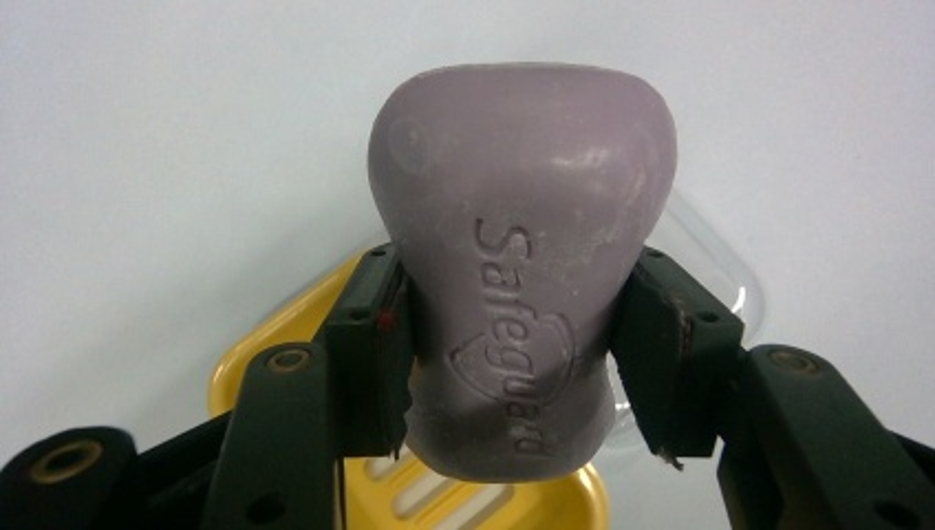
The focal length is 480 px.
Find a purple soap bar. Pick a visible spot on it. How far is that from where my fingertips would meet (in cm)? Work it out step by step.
Where the fingertips would meet: at (508, 297), depth ~ 11.4 cm
Purple soap bar: at (523, 149), depth ~ 7.4 cm
Ahead = object depth - fingertip depth = 7.4 - 11.4 = -4.0 cm
Right of the fingertips ~ -0.1 cm
Down from the fingertips ~ -2.5 cm
Total distance = sqrt(ahead**2 + right**2 + down**2) = sqrt((-4.0)**2 + (-0.1)**2 + (-2.5)**2) = 4.7 cm
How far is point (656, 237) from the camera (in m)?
0.207
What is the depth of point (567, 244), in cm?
7.8
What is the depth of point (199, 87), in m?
0.223
